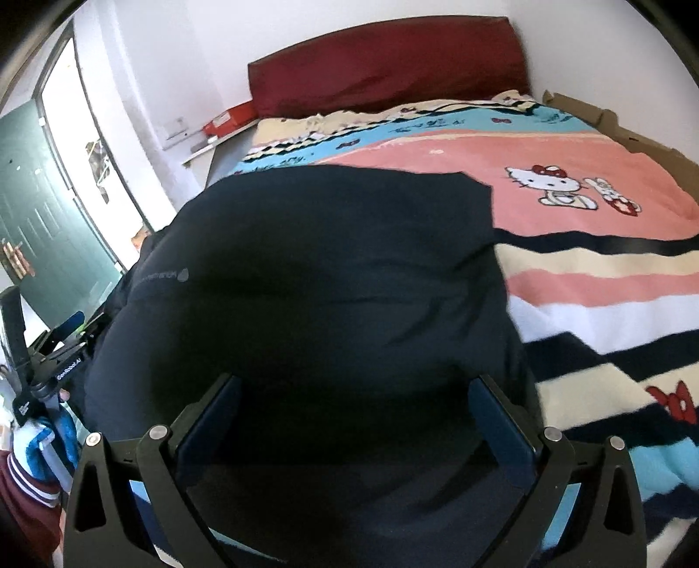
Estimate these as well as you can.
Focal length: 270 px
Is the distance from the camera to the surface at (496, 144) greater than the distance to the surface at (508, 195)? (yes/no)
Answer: Yes
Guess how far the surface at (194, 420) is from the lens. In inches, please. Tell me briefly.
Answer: The surface at (194, 420) has a depth from the camera of 2.8 inches.
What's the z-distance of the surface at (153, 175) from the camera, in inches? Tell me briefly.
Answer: Looking through the camera, the surface at (153, 175) is about 35.2 inches away.
